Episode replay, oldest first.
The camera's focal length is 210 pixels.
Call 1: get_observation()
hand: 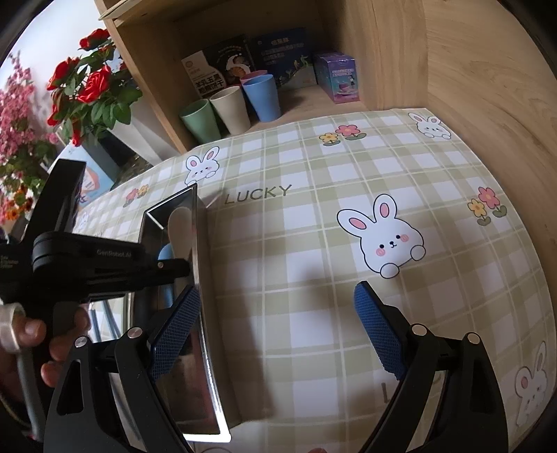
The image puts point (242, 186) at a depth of 0.301 metres.
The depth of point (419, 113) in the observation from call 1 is 0.311 metres.
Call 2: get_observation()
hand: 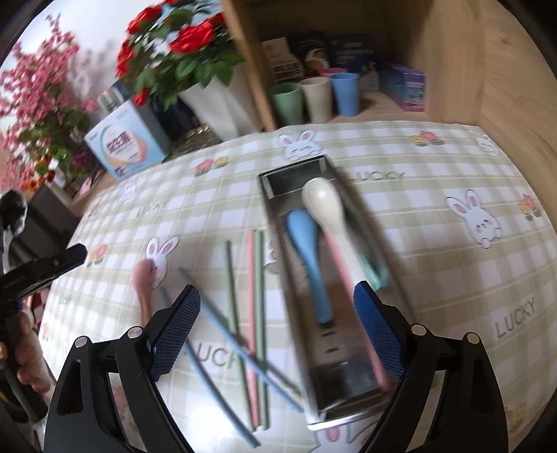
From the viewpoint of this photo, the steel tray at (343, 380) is 0.146 metres away.
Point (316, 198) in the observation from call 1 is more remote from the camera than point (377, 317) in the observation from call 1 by 0.168 metres.
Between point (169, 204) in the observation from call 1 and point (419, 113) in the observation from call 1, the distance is 0.486 metres.
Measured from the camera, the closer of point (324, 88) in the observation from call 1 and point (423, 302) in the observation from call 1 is point (423, 302) in the observation from call 1.
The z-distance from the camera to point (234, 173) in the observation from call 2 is 0.372 metres.
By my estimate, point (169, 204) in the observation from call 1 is 0.276 metres from the camera.
